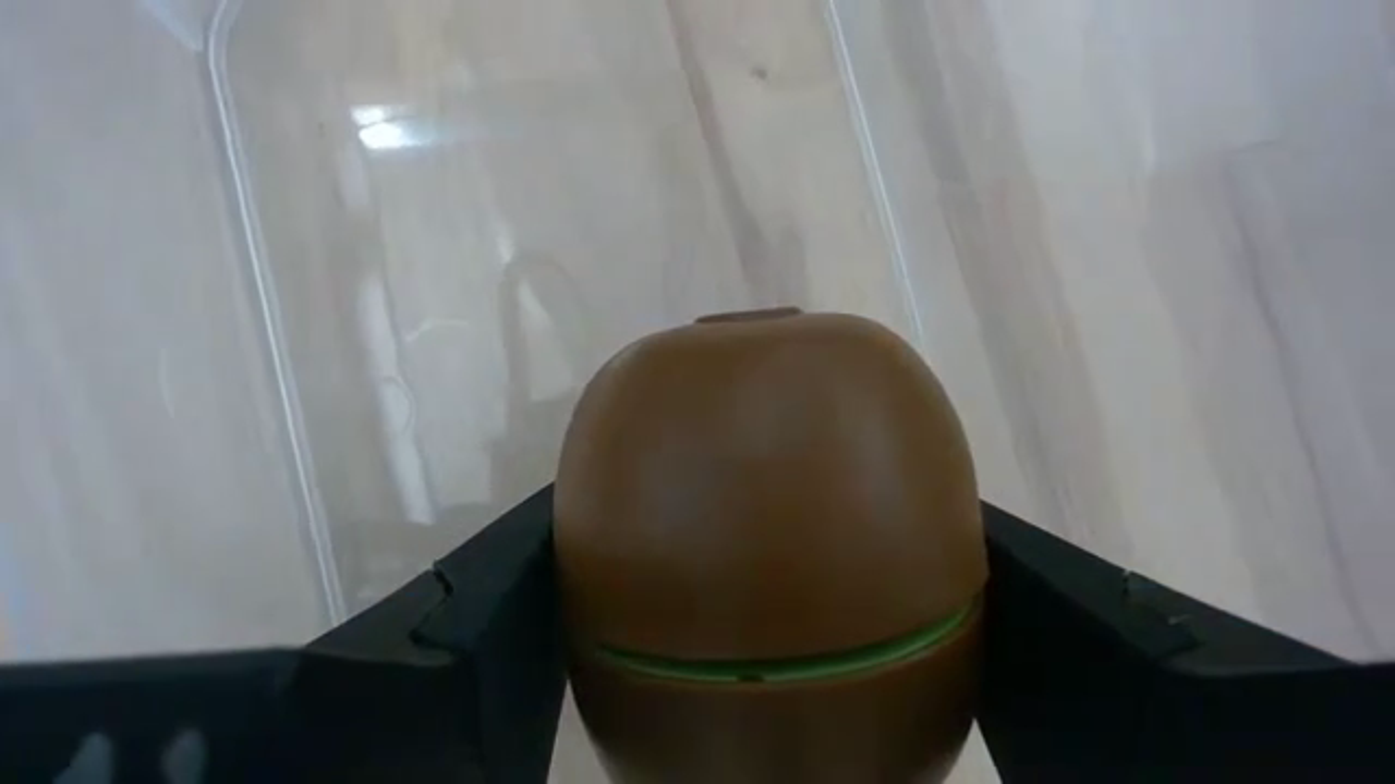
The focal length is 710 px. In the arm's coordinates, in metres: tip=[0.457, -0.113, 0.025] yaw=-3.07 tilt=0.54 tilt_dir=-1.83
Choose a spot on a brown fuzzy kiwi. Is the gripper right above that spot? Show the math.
Brown fuzzy kiwi: at (761, 523)
Spot straight below the gripper: (768, 522)
Gap right in the picture ≈ -0.012 m
Gap up in the picture ≈ 0.001 m
Picture right, in the arm's axes = (cos(yaw), sin(yaw)) = (cos(-3.07), sin(-3.07)) = (-0.997, -0.072)
Picture up, in the arm's axes = (-sin(yaw), cos(yaw)) = (0.072, -0.997)
Move = gap right × picture right + gap up × picture up = -0.012 × (-0.997, -0.072) + 0.001 × (0.072, -0.997) = (0.012, 0.000) m
Goal = tip + move = (0.457, -0.113) + (0.012, 0.000) = (0.469, -0.113) m
Distance to move = √(0.012² + 0.000²) = 0.012 m
Lined up (within 0.02 m)? 0.012 < 0.02, so yes
